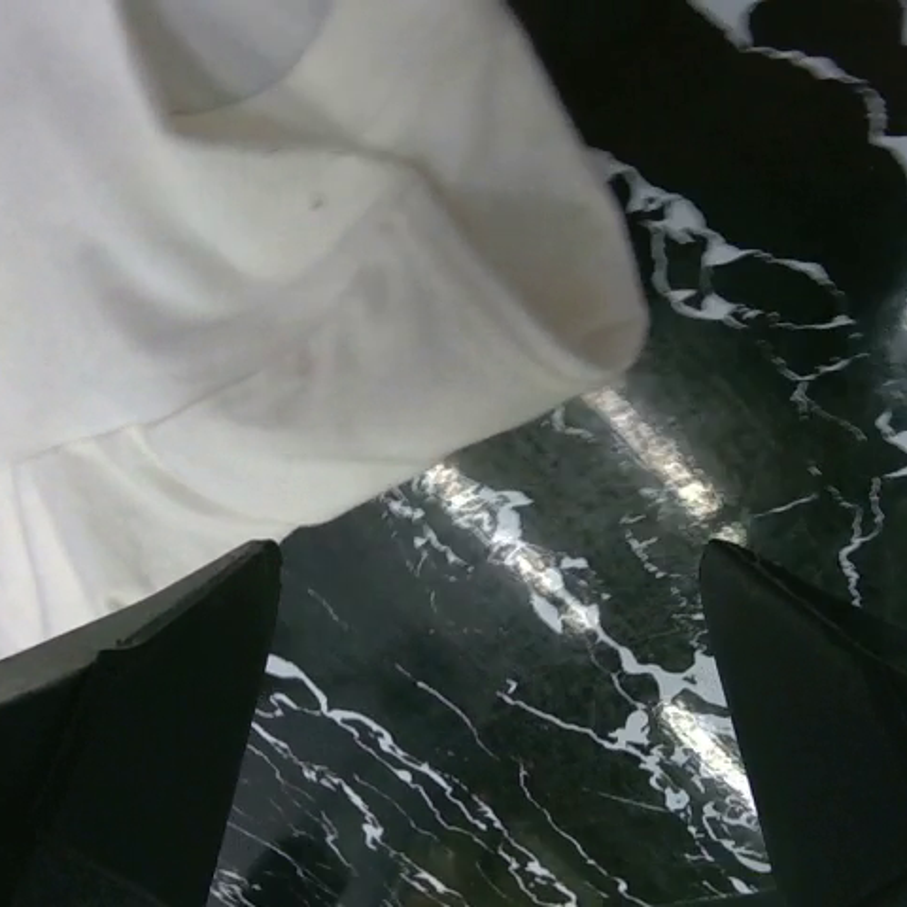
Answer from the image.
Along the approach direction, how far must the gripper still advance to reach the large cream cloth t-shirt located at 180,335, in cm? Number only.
7.4
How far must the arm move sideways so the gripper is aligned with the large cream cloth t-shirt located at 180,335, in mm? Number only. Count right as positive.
-84
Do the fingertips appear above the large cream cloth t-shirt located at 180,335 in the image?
no
